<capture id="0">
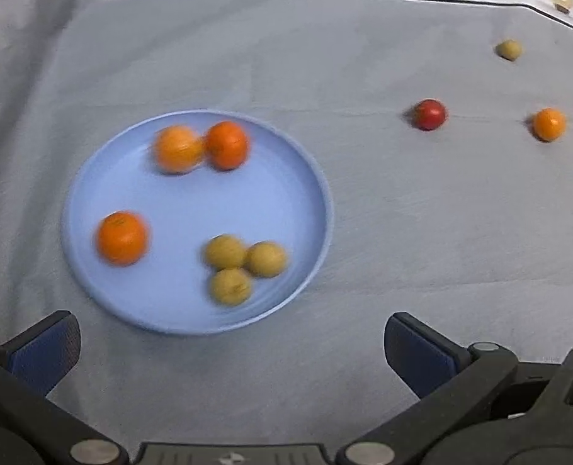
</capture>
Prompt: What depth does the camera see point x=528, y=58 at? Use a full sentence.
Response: The distance between the camera and point x=528, y=58 comes out to 0.512 m.

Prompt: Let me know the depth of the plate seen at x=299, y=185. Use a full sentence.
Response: The distance between the lens and the plate seen at x=299, y=185 is 0.370 m.

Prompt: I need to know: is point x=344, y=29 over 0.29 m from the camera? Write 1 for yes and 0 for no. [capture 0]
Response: 1

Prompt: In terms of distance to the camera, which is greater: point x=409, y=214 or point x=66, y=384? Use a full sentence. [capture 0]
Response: Of point x=409, y=214 and point x=66, y=384, the one farther from the camera is point x=409, y=214.

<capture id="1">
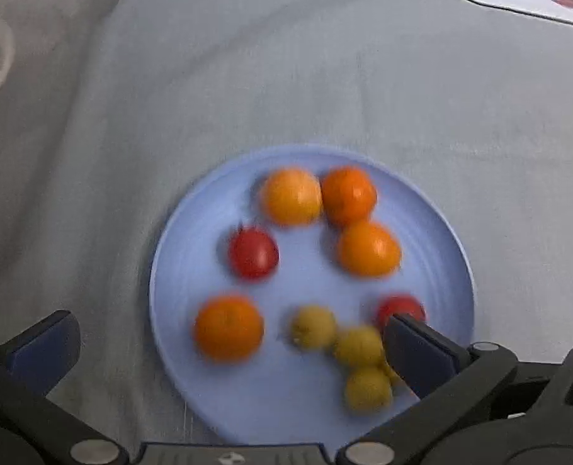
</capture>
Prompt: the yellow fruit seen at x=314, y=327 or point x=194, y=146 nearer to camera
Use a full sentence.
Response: Of the yellow fruit seen at x=314, y=327 and point x=194, y=146, the shallower in depth is the yellow fruit seen at x=314, y=327.

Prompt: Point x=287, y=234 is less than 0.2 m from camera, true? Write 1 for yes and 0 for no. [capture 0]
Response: 0

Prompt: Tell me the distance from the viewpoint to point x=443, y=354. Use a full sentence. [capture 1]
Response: The image puts point x=443, y=354 at a depth of 0.108 m.

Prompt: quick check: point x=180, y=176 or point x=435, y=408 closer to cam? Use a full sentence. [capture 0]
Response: Comparing point x=180, y=176 with point x=435, y=408, the nearer to the camera is point x=435, y=408.

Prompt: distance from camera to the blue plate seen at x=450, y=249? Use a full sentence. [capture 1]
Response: Seen from the camera, the blue plate seen at x=450, y=249 lies at a depth of 0.292 m.

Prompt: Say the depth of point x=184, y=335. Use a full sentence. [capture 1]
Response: The range from the camera to point x=184, y=335 is 0.252 m.

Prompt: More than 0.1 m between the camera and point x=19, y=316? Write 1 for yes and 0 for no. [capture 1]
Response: 1

